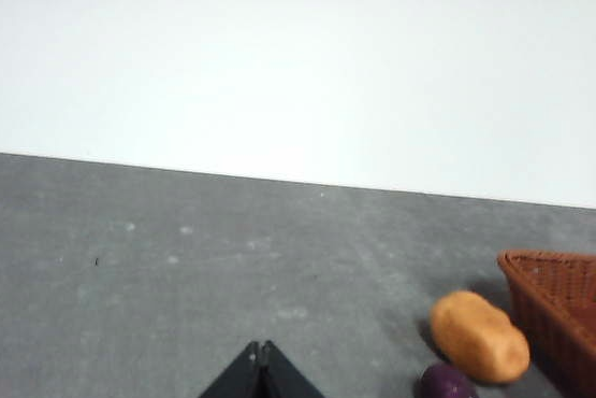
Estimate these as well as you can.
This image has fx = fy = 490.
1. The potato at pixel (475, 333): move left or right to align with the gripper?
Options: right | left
left
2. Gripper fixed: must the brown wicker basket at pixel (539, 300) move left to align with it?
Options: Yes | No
Yes
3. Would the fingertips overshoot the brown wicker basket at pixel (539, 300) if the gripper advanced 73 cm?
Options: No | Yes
Yes
